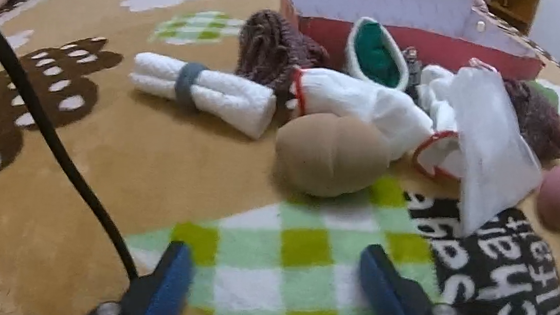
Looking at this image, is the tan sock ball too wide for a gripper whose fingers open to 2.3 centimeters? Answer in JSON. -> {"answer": true}
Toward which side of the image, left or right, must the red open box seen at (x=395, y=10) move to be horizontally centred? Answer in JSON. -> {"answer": "left"}
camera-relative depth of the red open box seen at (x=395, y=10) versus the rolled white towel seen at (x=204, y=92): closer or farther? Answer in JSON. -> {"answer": "farther"}
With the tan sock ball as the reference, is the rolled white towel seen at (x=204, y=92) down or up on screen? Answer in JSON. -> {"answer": "up"}
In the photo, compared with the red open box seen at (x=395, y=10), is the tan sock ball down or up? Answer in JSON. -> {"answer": "down"}
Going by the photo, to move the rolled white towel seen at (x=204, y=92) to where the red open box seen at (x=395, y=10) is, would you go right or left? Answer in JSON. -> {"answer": "right"}
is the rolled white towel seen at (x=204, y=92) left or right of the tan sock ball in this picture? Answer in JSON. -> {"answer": "left"}
